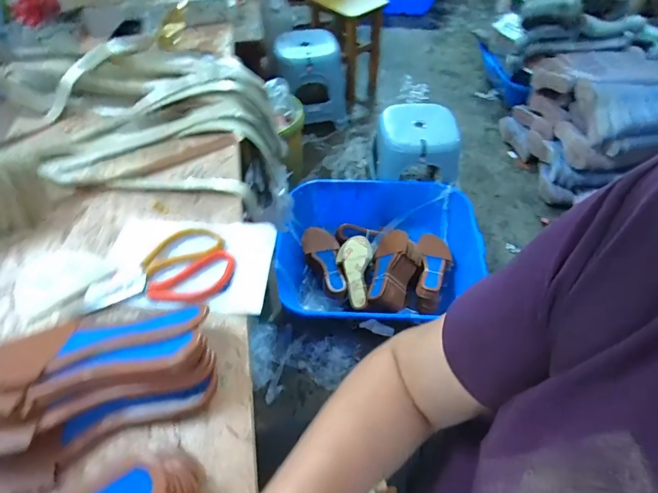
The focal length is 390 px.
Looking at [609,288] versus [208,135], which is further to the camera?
[208,135]

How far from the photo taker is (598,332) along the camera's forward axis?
0.625ft

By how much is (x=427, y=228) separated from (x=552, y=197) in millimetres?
471

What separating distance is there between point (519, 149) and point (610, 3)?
563 mm

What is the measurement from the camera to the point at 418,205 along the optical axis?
129.8 centimetres

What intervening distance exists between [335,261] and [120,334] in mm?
836

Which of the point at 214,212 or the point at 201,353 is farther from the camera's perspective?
the point at 214,212

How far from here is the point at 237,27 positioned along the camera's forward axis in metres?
1.342

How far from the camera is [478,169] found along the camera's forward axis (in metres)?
1.583

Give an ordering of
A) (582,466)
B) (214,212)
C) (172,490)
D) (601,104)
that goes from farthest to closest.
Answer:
(601,104), (214,212), (172,490), (582,466)

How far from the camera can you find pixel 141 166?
0.605 metres

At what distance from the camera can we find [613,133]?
4.098ft

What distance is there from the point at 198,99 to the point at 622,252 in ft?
2.185

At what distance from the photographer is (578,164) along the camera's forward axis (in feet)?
4.324

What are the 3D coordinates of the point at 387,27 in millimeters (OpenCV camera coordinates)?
(325, -1223, 2200)

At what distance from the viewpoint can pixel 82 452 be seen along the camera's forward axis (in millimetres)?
351

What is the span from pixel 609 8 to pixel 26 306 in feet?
6.236

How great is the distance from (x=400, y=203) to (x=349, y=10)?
1031 mm

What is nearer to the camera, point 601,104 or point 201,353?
point 201,353

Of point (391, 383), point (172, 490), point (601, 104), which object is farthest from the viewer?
point (601, 104)

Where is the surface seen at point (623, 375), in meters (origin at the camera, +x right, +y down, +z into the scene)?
(0.134, 0.059, 0.179)

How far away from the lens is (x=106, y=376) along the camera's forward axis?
0.354 metres

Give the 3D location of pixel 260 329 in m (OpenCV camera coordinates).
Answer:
(-0.197, 0.238, 1.131)
